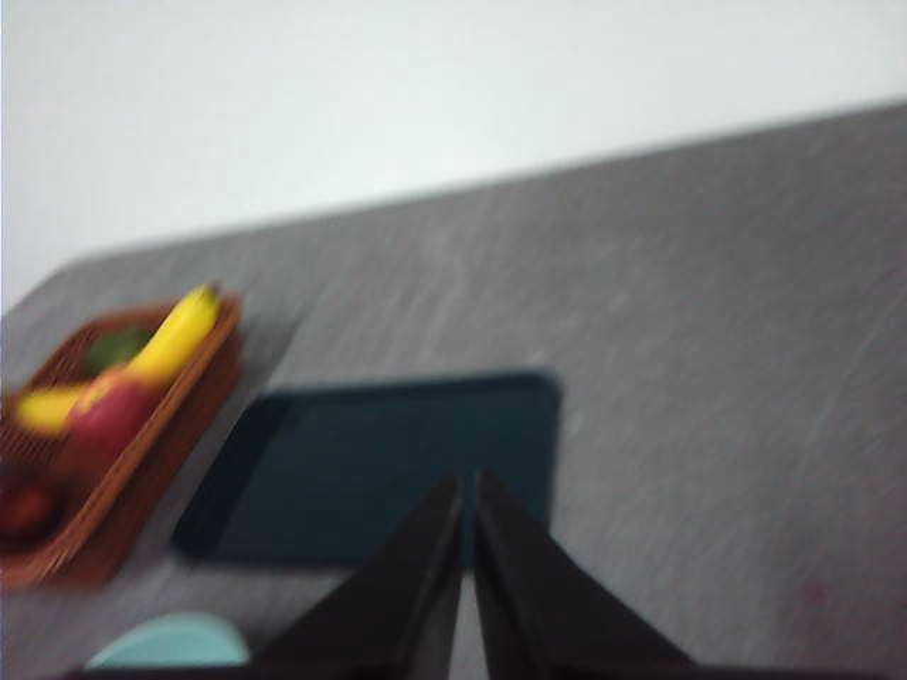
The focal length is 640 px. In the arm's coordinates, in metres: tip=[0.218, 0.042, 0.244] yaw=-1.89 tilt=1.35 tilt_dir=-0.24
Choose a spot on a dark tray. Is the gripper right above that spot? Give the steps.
Dark tray: pixel (384, 459)
Going straight down, the gripper lands: below the image
Offset right in the image ~ -0.130 m
Offset up in the image ~ 0.240 m
Image right, in the arm's axes = (cos(yaw), sin(yaw)) = (cos(-1.89), sin(-1.89)) = (-0.314, -0.949)
Image up, in the arm's axes = (-sin(yaw), cos(yaw)) = (0.949, -0.314)
Move = offset right * image right + offset up * image up = -0.130 * (-0.314, -0.949) + 0.240 * (0.949, -0.314) = (0.269, 0.048) m
Goal = tip + move = (0.218, 0.042) + (0.269, 0.048) = (0.487, 0.090) m
Distance to move = sqrt(0.269**2 + 0.048**2) = 0.273 m
Lined up (within 0.02 m)? 0.273 >= 0.02, so no
